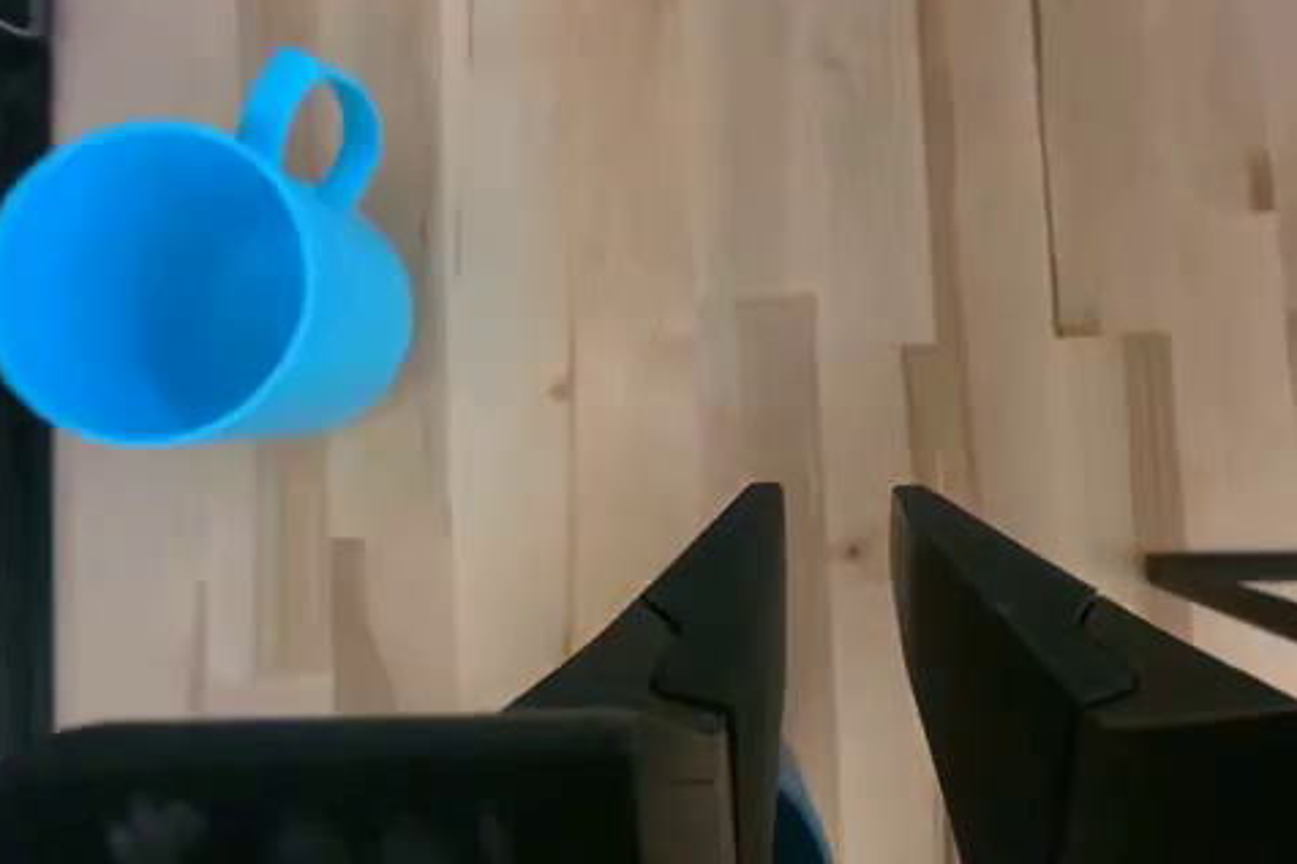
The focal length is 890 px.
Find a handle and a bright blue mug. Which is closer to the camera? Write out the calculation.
Handle: at (292, 74), depth ≈ 24.7 cm
Bright blue mug: at (194, 282), depth ≈ 29.5 cm
Comparison: 24.7 < 29.5
Closer to the camera: handle
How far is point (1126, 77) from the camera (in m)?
0.335
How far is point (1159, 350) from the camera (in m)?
0.329
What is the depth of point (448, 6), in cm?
33.0
